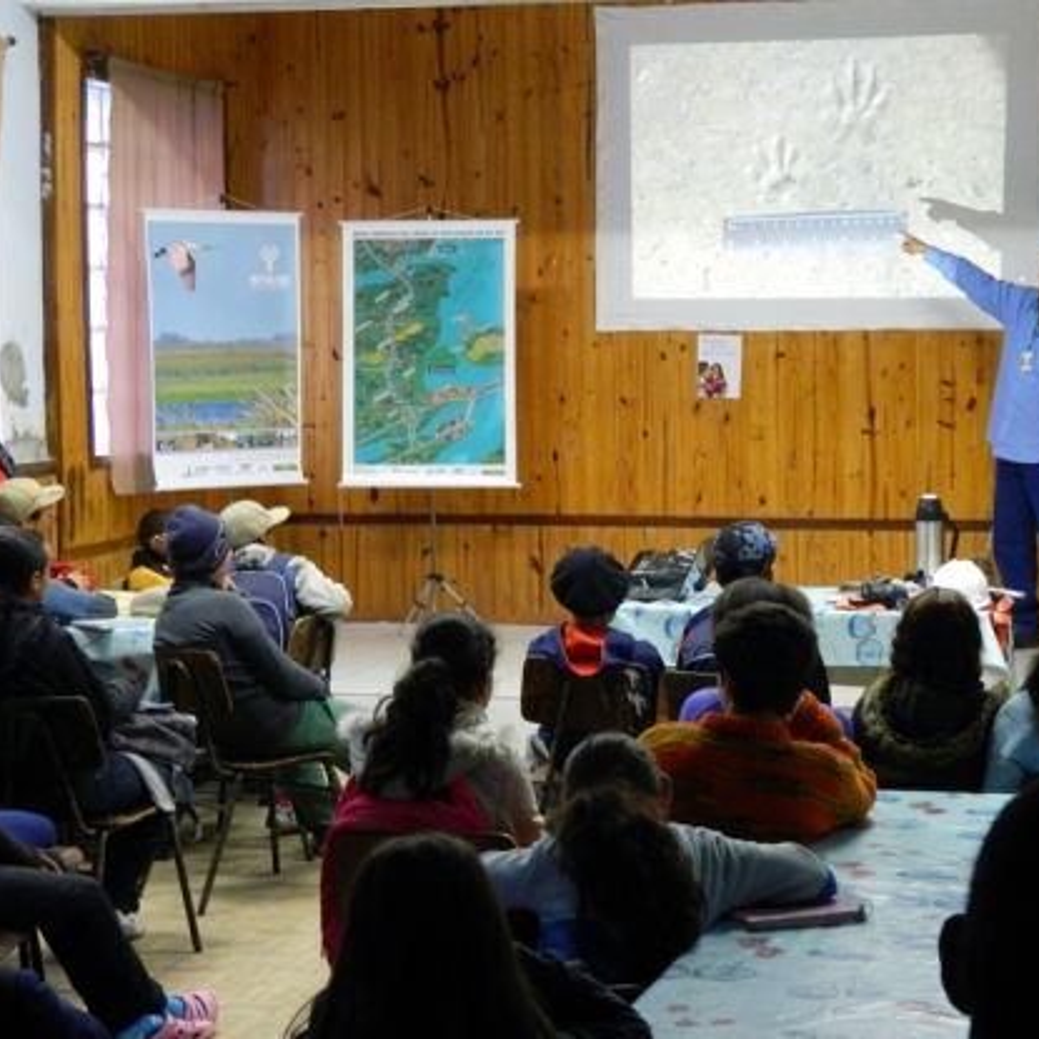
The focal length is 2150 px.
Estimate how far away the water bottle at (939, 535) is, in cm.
759.0
